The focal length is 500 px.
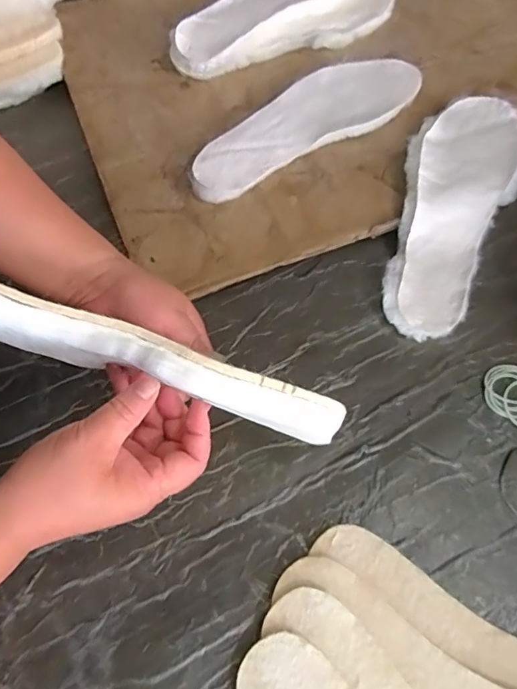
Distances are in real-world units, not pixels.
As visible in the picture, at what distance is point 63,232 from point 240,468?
0.753ft

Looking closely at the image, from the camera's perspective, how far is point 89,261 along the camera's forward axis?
36.9 centimetres

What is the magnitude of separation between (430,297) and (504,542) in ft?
0.69

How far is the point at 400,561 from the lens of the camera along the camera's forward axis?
0.36 m

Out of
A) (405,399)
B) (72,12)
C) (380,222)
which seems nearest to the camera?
(405,399)

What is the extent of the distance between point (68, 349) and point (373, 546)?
262 mm

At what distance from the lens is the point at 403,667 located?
324 mm

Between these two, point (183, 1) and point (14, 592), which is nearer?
point (14, 592)

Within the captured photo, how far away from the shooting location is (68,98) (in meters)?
0.59

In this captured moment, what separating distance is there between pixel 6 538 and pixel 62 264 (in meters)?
0.19

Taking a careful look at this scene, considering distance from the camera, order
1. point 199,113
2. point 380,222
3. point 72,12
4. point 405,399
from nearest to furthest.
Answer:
point 405,399
point 380,222
point 199,113
point 72,12

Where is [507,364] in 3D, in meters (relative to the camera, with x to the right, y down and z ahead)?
(0.221, 0.018, 0.451)

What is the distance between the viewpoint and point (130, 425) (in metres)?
0.29

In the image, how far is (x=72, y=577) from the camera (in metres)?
0.36

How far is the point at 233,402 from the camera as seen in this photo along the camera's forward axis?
1.015 ft

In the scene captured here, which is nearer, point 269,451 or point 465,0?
point 269,451

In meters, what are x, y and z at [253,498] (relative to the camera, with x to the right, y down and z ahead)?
(-0.004, 0.123, 0.395)

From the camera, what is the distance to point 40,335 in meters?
0.32

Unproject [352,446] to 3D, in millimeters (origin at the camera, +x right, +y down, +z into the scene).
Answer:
(78, 85, 417)

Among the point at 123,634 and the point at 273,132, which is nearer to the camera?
the point at 123,634

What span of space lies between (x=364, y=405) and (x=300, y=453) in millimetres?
71

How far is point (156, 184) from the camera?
1.736 ft

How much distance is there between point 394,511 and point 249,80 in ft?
1.64
